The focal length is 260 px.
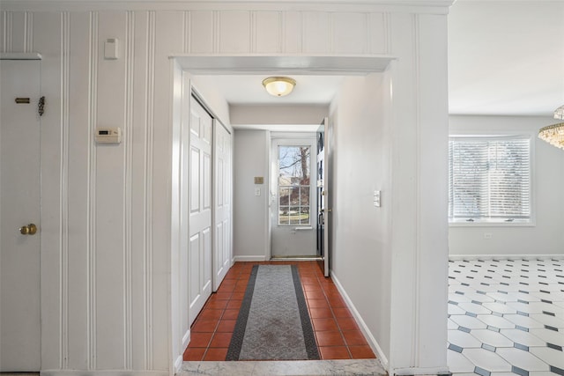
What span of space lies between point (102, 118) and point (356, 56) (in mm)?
1665

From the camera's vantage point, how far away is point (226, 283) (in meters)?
3.44

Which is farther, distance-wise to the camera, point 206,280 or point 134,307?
point 206,280

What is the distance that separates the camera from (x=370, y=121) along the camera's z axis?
2.12 metres

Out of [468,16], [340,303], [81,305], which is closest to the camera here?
[81,305]

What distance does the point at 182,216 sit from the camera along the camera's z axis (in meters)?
1.98

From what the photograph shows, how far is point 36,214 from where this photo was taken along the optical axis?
5.52 feet

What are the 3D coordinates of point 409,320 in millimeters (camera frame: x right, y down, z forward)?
(814, 845, 1688)

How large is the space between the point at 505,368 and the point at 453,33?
2584 millimetres

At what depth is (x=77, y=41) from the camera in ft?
5.51

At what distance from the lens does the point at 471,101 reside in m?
3.96

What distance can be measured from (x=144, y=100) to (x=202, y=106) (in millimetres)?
1032

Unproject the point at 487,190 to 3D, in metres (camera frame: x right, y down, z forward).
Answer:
(3.71, 0.05, 4.75)

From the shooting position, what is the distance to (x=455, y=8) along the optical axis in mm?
1912

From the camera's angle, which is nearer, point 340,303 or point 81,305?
point 81,305

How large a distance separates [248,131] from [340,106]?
185cm

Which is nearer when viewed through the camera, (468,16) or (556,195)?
(468,16)

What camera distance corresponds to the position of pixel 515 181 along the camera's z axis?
4719mm

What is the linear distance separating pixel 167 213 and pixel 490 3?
2668 millimetres

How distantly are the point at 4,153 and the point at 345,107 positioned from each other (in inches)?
112

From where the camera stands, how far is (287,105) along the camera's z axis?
13.0 ft

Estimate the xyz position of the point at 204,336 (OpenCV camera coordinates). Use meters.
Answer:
(-0.64, 1.23, 2.18)

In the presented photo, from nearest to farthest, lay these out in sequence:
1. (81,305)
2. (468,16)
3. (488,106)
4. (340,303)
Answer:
(81,305) < (468,16) < (340,303) < (488,106)
